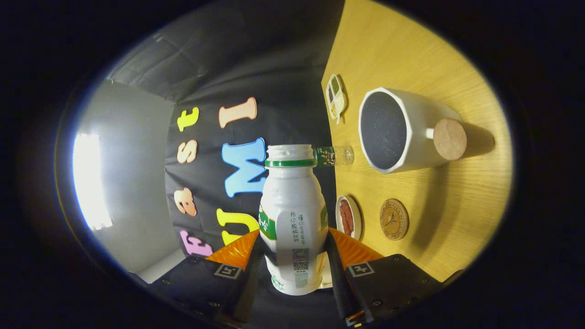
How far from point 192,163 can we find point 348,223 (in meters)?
0.967

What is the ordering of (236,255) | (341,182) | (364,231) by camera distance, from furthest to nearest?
(341,182) > (364,231) > (236,255)

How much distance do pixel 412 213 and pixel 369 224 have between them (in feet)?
0.489

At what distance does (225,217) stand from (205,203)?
17.1cm

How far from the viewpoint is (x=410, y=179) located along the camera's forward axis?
0.161 meters

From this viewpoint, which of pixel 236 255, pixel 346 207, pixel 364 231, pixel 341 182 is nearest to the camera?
pixel 236 255

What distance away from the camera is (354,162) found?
37.8cm

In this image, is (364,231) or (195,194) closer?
(364,231)

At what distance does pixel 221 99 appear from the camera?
0.803m

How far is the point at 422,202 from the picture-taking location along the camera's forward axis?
0.135m

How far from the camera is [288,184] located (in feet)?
0.325

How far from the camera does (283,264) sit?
0.323 feet

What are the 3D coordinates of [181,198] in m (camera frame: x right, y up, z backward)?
(-0.822, -0.225, -0.812)

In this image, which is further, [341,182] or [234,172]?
[234,172]

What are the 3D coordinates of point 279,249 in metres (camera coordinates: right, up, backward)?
(-0.014, -0.068, -0.097)

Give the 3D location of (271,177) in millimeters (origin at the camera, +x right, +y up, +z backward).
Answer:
(-19, -6, -105)

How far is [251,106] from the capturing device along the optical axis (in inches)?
31.10

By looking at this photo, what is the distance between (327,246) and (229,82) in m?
1.114

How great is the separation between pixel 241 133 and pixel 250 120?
0.101 m

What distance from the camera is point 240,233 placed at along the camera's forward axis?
766 millimetres

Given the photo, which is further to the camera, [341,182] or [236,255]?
[341,182]

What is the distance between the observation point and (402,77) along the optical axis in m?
0.129

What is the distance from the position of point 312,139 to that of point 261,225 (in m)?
0.703
